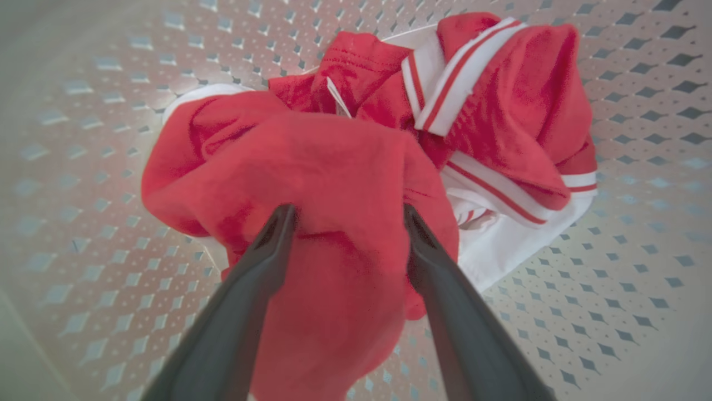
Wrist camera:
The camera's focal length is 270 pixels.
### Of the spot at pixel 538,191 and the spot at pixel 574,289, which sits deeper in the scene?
spot at pixel 574,289

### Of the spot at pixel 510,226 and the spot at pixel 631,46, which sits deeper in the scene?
spot at pixel 510,226

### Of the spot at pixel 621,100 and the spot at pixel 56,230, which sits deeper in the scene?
spot at pixel 621,100

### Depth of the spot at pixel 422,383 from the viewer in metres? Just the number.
0.167

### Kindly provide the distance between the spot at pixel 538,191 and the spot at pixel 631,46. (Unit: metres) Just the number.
0.088

